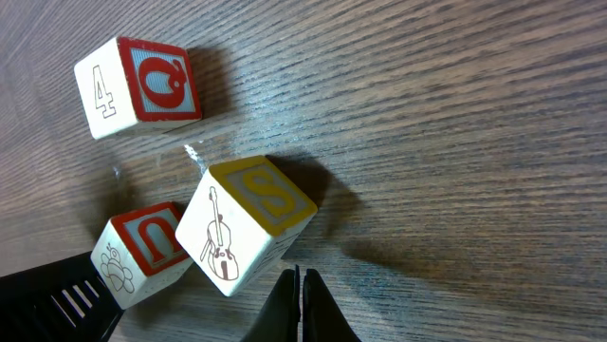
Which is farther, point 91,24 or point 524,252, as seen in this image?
point 91,24

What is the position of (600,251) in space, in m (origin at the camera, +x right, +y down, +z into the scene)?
(0.071, 0.019, 0.072)

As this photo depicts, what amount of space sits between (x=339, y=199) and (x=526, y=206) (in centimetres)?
5.2

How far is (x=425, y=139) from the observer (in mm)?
87

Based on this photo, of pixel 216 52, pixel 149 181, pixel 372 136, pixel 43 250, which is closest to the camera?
pixel 372 136

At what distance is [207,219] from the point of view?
9.3cm

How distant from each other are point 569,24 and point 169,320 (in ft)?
0.67

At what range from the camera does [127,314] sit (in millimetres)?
191

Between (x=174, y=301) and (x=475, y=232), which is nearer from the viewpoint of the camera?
(x=475, y=232)

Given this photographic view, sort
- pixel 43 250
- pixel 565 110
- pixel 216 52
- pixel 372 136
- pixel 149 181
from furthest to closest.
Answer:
pixel 43 250 → pixel 149 181 → pixel 216 52 → pixel 372 136 → pixel 565 110

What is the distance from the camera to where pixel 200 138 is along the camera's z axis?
13.0cm

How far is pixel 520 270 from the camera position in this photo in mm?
81

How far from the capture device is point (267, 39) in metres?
0.11

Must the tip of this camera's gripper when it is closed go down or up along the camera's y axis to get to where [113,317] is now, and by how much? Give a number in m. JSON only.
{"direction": "down", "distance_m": 0.034}

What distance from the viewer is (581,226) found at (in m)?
0.07

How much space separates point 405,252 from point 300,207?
0.04 m

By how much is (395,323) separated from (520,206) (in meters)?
0.05

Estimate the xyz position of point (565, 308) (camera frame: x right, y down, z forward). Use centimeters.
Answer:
(6.7, 3.5, 7.7)

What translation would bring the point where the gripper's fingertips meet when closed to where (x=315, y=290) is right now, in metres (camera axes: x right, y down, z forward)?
(0.004, -0.005, -0.019)

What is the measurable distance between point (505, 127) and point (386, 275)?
5.6 cm

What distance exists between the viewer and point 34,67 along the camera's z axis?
191 mm

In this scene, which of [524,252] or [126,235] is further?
[126,235]

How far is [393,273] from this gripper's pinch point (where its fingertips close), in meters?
0.03

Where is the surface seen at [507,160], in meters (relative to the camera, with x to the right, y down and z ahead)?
(0.053, -0.003, 0.078)

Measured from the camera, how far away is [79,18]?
0.16 m

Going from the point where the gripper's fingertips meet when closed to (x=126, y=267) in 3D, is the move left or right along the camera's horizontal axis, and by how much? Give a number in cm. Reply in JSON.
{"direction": "left", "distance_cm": 6.9}

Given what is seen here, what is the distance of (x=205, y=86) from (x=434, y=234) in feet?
0.33
